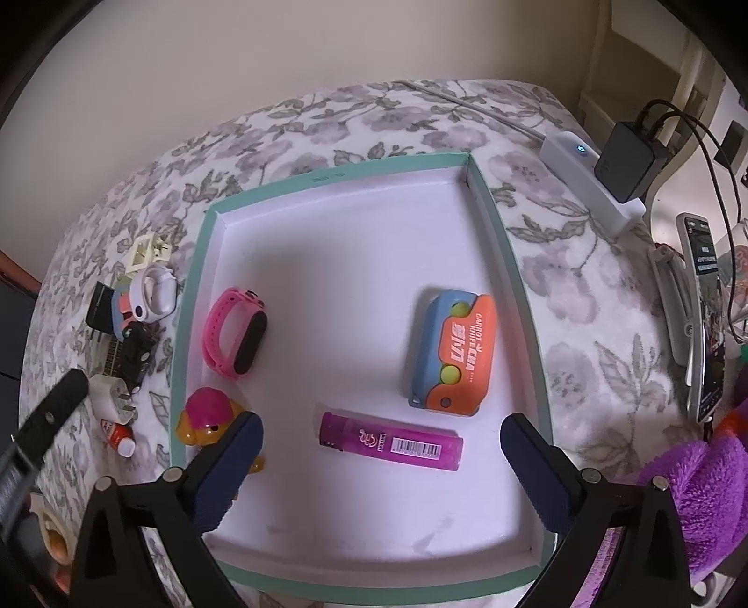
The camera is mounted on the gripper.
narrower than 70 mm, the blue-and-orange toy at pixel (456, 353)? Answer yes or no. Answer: yes
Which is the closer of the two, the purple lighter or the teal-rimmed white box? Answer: the purple lighter
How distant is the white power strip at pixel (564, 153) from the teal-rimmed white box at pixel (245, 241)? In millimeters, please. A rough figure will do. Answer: 299 mm
